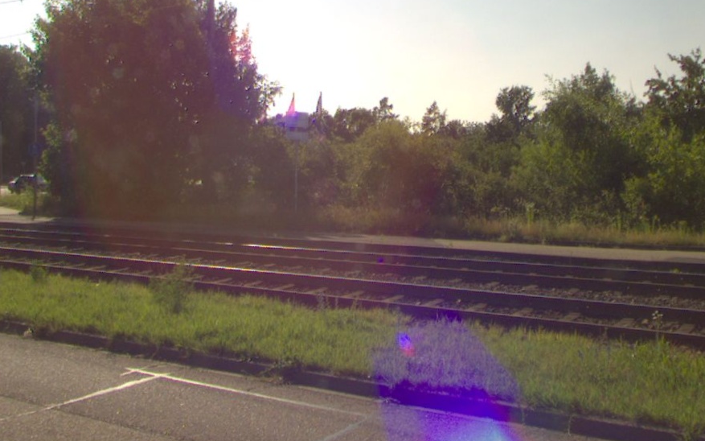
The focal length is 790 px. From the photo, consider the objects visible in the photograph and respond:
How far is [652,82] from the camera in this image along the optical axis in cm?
3806

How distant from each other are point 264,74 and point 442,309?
20825 mm

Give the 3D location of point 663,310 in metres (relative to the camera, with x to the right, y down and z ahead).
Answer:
(3.66, 1.00, 9.48)

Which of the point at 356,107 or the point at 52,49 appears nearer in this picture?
the point at 52,49

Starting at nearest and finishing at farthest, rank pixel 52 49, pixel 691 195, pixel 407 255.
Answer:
pixel 407 255
pixel 691 195
pixel 52 49

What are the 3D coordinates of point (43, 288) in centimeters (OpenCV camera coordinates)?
(-385, 81, 979)

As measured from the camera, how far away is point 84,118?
33171 mm

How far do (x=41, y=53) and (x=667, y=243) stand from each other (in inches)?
1003

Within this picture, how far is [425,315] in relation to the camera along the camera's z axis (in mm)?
9618

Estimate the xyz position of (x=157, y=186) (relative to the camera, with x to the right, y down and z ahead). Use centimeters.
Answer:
(-811, -137, 3241)

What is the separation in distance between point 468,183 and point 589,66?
57158 millimetres

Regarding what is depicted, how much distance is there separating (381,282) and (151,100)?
20798mm

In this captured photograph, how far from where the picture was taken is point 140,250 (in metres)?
17.8

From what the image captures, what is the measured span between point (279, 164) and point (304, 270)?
15143mm

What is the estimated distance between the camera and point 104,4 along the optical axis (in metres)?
31.1

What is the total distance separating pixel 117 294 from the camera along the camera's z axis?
1020cm

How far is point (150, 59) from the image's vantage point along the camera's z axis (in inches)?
1125

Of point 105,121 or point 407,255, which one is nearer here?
point 407,255

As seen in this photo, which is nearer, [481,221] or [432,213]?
[481,221]

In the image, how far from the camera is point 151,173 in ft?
106

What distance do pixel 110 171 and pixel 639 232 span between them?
21.7 meters

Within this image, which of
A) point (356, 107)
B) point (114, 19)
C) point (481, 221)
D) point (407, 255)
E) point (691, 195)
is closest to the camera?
point (407, 255)

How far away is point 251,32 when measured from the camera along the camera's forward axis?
31.5 m
